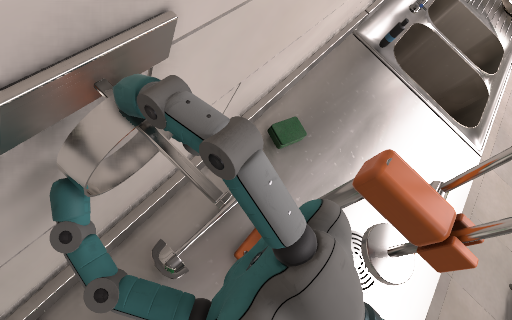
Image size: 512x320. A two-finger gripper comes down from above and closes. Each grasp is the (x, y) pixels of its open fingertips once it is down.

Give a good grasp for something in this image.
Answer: [[154, 274], [177, 252]]

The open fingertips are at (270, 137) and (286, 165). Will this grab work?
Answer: No

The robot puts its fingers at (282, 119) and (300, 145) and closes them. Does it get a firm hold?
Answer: Yes

